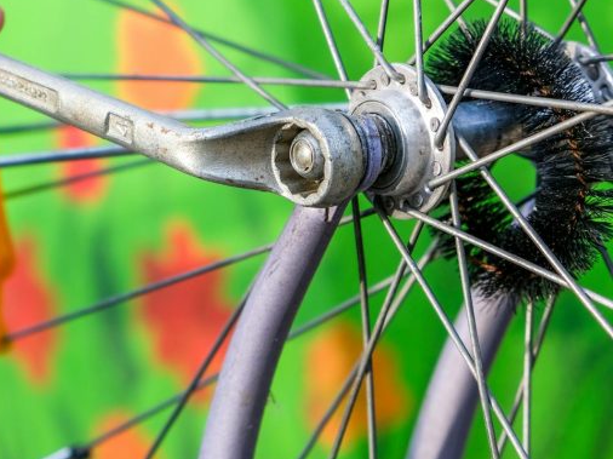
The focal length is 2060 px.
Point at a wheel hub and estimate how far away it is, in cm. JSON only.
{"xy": [402, 138], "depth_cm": 50.7}
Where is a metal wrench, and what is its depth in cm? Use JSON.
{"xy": [190, 150], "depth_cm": 49.9}
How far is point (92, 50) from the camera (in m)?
0.846
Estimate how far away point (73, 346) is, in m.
0.865
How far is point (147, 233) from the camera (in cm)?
82.7
